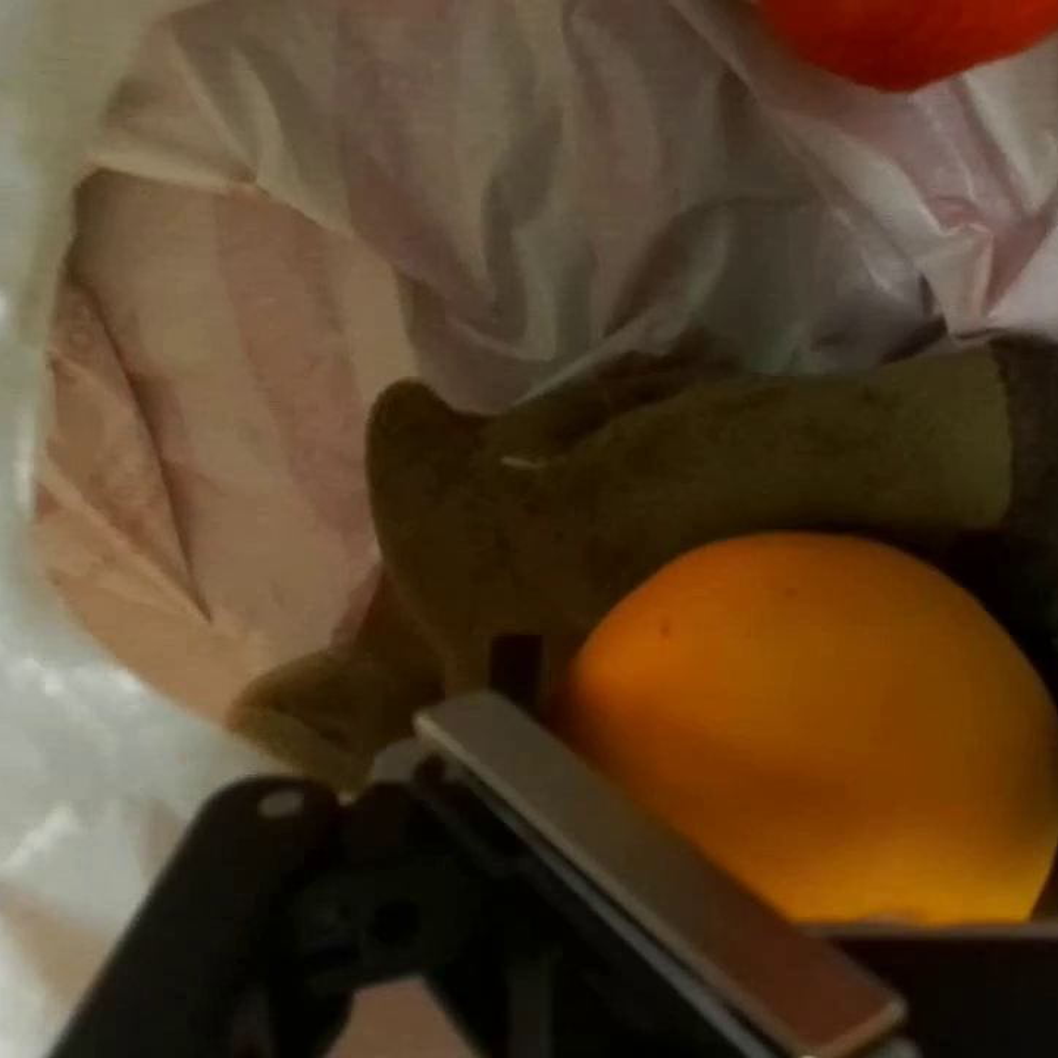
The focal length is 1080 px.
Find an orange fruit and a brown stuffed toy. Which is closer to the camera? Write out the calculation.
Orange fruit: at (804, 700), depth ≈ 12.7 cm
Brown stuffed toy: at (942, 453), depth ≈ 15.6 cm
Depths: 12.7 < 15.6
Closer to the camera: orange fruit
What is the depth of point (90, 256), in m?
0.217
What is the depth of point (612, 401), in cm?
18.9
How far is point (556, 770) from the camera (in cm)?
11.1
